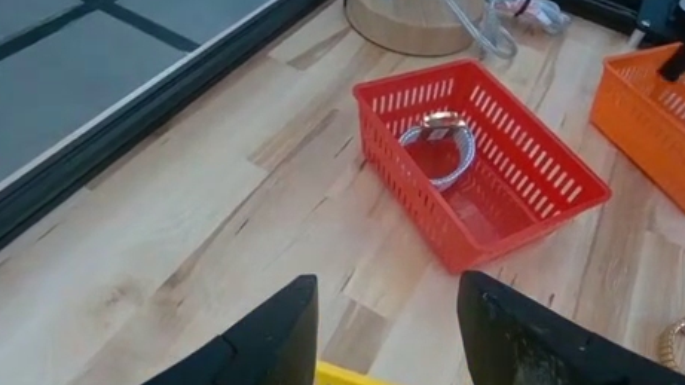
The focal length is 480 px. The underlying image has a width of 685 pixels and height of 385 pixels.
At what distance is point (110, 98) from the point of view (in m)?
1.66

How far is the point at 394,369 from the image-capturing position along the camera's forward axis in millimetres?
272

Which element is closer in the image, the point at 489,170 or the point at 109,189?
the point at 109,189

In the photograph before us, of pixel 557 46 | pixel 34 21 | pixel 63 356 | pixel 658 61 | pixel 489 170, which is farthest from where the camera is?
pixel 34 21

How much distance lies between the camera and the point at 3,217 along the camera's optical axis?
0.29 metres

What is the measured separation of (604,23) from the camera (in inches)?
22.16

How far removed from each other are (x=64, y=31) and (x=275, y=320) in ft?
7.20

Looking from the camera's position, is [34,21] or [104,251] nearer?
[104,251]

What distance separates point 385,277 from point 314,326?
22.2 centimetres

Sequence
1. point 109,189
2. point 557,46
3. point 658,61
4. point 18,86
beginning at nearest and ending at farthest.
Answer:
point 109,189, point 658,61, point 557,46, point 18,86

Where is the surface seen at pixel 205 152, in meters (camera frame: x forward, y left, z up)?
(0.365, 0.103, 0.030)

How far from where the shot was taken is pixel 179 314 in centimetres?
28.0

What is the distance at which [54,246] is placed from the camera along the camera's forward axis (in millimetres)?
299

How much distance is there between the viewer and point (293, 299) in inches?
3.46

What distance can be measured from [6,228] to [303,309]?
0.953 feet

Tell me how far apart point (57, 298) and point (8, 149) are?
1.47 metres

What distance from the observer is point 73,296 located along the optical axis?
0.917 feet

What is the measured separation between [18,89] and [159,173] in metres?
1.65

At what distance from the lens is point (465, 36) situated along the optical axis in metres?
0.48

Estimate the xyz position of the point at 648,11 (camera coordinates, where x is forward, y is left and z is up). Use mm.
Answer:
(551, -352, 208)

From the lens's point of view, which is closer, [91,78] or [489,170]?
[489,170]

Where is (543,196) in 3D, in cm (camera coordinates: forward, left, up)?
(34.6, -14.5, -0.3)

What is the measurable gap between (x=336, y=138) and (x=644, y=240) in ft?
0.81
